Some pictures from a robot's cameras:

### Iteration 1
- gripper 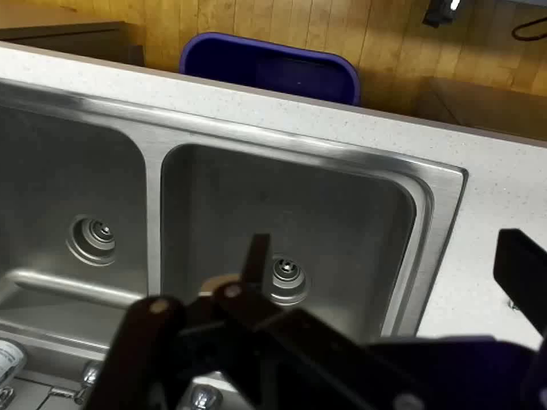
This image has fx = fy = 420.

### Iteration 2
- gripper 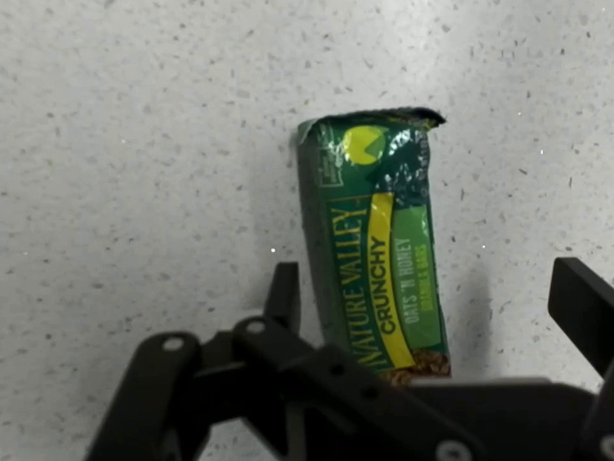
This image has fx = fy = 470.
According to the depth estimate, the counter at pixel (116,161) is 174 mm from the camera.
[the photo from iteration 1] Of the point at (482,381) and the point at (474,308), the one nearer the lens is the point at (482,381).
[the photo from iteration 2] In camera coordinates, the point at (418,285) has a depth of 164 mm.
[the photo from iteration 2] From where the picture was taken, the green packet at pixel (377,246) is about 161 mm away.
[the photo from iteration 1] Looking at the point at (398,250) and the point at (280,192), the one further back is the point at (280,192).
